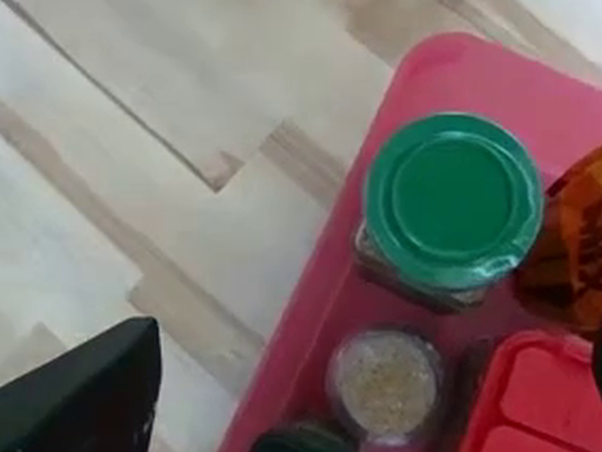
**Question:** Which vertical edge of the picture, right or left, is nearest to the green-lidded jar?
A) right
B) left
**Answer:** A

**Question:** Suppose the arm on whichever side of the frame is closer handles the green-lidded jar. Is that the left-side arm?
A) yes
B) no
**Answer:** B

